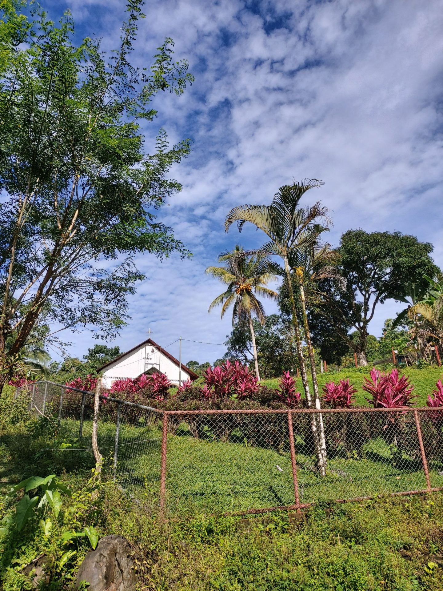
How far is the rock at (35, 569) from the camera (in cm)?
302.3
